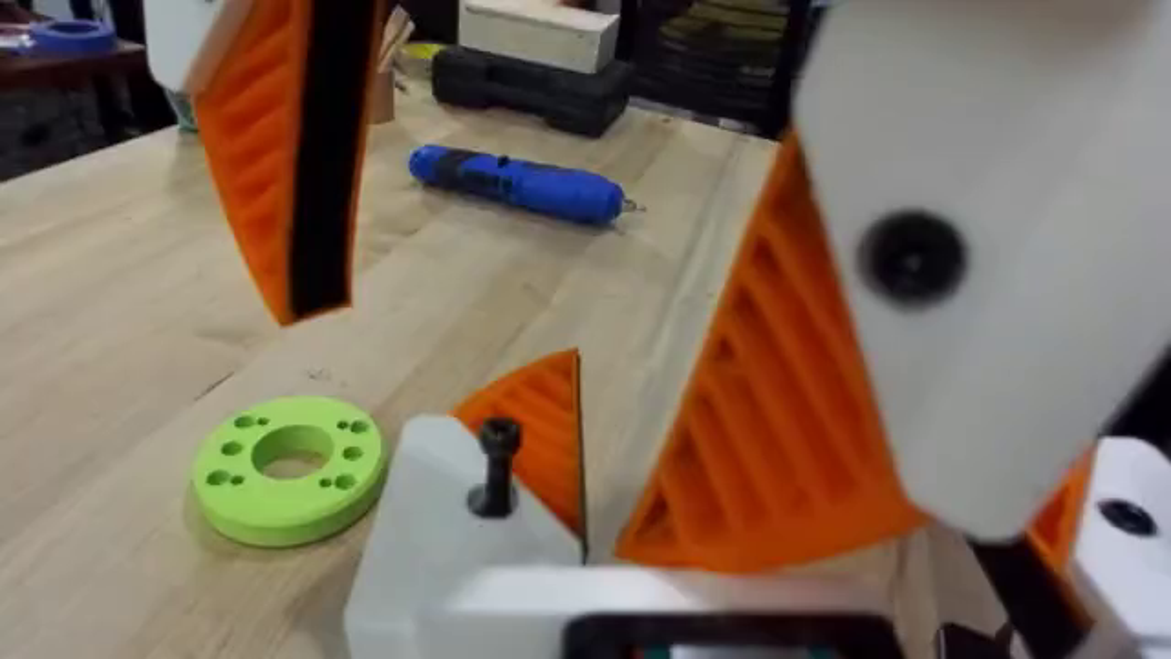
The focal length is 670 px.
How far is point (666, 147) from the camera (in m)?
0.859
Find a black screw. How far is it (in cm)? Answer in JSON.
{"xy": [494, 465], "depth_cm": 15.8}
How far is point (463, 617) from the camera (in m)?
0.128
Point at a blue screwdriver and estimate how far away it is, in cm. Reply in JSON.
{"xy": [513, 183], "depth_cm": 62.1}
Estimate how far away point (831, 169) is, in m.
0.086
